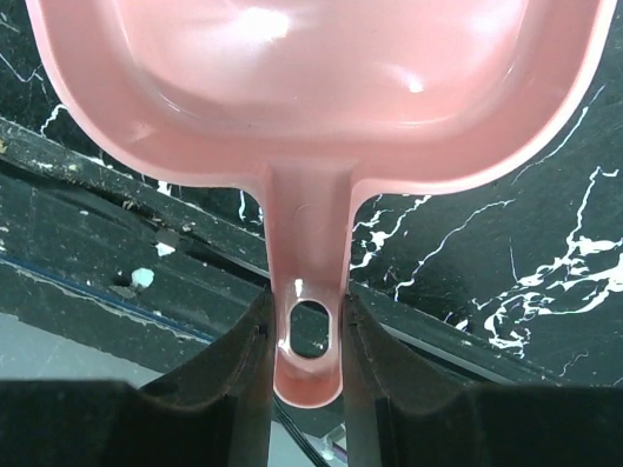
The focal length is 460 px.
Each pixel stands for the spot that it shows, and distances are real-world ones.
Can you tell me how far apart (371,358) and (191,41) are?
0.363ft

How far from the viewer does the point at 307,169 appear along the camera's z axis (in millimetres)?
135

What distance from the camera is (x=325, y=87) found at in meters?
0.148

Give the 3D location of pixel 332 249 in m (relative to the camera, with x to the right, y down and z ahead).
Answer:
(0.007, 0.005, 0.143)

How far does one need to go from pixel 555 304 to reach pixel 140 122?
239 mm

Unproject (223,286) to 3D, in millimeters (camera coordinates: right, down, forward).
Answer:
(-54, 33, 283)

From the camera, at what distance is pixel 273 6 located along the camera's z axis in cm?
14.1

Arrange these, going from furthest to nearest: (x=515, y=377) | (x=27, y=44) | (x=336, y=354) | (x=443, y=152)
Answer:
1. (x=515, y=377)
2. (x=27, y=44)
3. (x=336, y=354)
4. (x=443, y=152)

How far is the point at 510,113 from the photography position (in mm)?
133

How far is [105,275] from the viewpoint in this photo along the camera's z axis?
0.285 metres

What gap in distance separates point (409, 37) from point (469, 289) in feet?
0.534

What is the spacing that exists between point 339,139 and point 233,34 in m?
0.046

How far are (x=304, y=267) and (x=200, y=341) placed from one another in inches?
7.44

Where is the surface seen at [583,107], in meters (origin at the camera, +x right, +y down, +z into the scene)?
(0.115, -0.053, 0.193)

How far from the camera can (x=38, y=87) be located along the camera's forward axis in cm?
21.0

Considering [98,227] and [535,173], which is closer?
[535,173]

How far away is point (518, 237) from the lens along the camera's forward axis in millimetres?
236

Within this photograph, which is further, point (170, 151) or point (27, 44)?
point (27, 44)

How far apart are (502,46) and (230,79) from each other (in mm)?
84

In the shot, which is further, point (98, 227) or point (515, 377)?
point (515, 377)

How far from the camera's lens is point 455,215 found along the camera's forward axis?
0.232 metres

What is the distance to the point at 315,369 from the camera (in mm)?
157

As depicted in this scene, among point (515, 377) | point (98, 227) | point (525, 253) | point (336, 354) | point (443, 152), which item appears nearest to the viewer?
point (443, 152)
